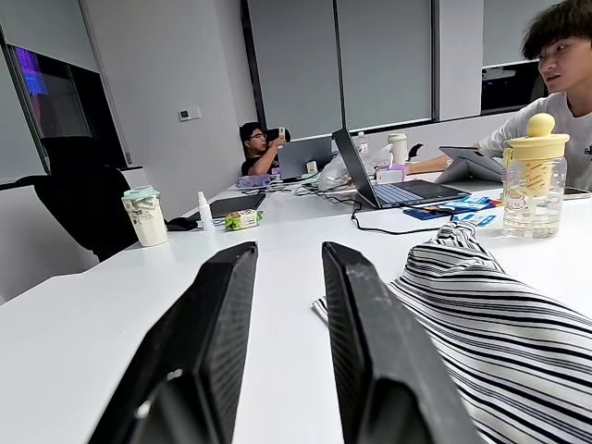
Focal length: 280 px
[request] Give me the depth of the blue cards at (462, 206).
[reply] 66.6 centimetres
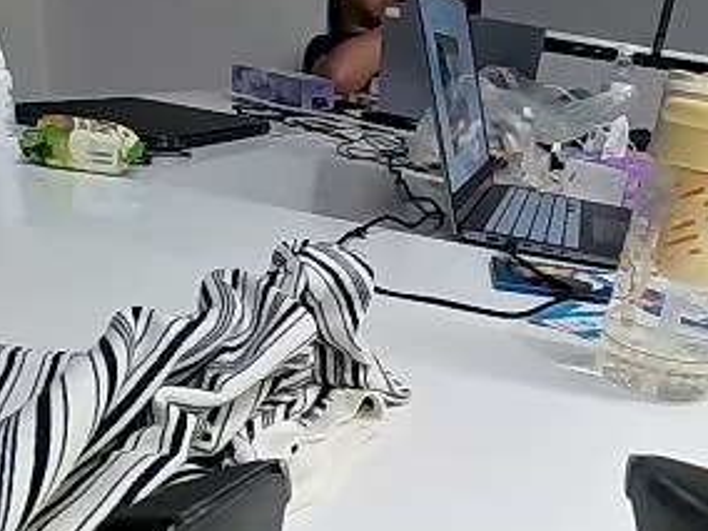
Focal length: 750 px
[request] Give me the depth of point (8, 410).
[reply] 34.5 centimetres
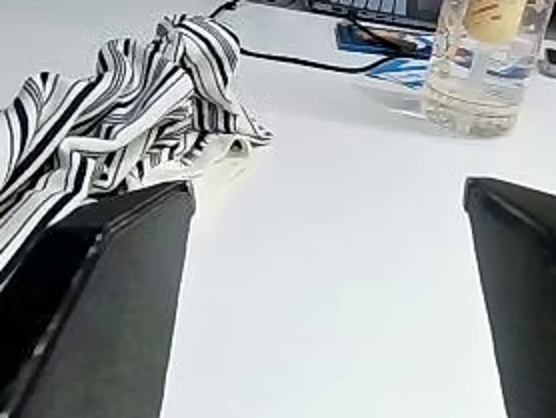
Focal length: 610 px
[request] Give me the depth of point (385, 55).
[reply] 60.5 centimetres
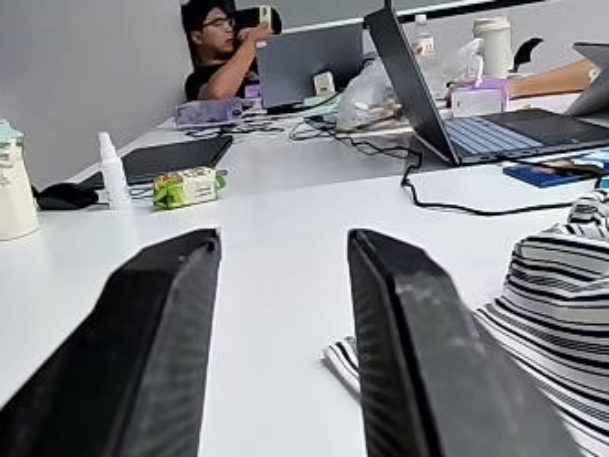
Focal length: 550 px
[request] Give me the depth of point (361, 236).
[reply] 9.0 centimetres
